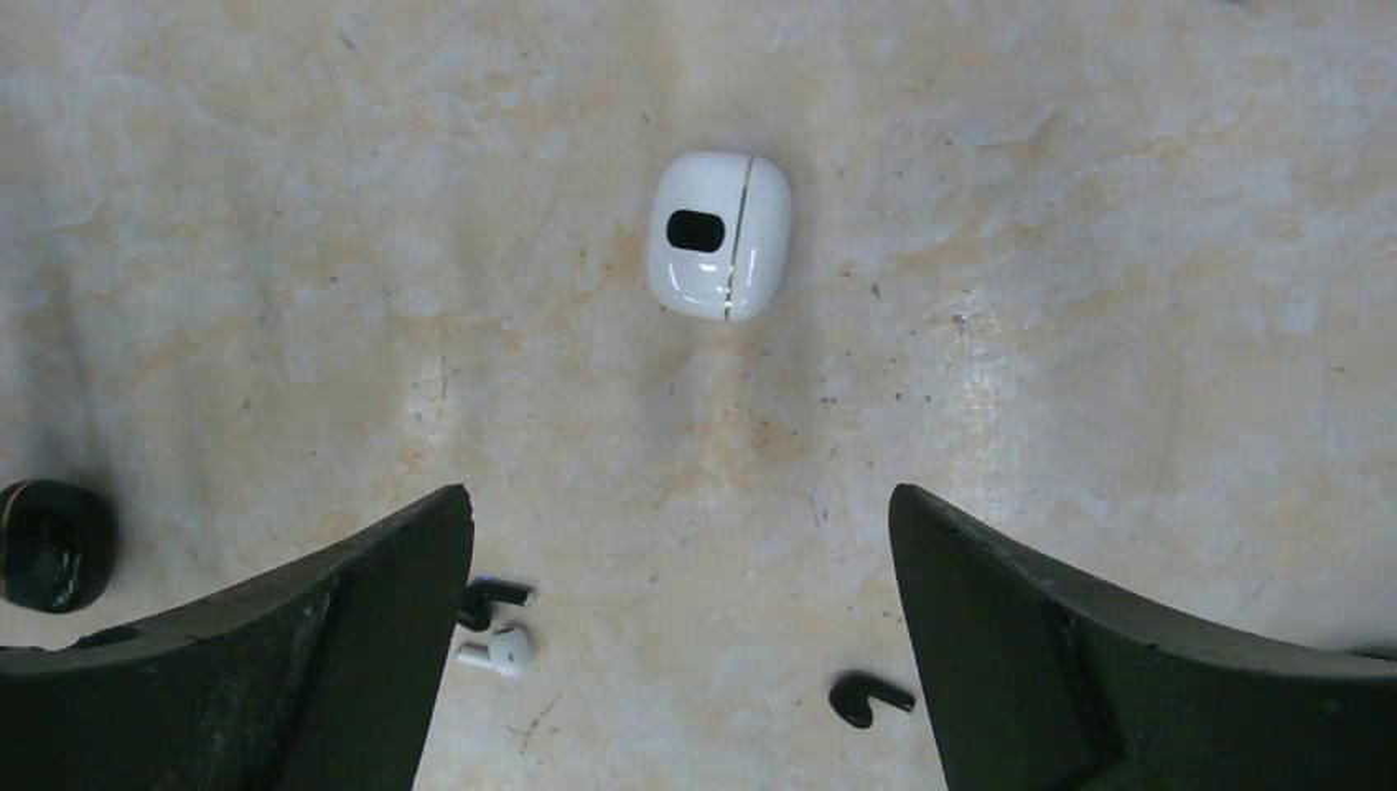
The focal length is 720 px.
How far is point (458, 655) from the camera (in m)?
0.280
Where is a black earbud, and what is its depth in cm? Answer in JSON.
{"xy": [855, 688], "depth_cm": 26.2}
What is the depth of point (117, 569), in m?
0.300
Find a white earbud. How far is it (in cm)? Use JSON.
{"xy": [506, 658], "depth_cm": 26.9}
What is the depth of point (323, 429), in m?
0.278
